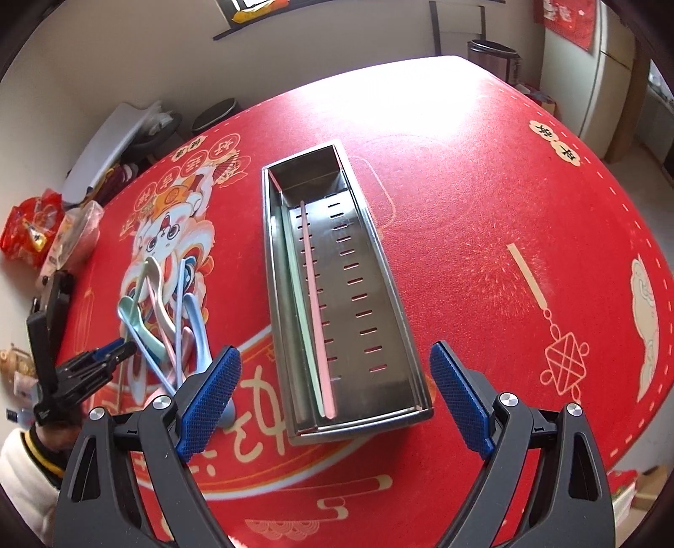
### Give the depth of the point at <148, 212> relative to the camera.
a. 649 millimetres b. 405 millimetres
b

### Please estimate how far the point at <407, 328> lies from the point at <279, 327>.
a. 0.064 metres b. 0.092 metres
b

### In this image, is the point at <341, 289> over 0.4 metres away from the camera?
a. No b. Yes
a

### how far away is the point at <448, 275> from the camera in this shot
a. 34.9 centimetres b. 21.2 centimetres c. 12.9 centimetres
b

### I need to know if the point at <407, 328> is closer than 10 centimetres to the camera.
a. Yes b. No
b

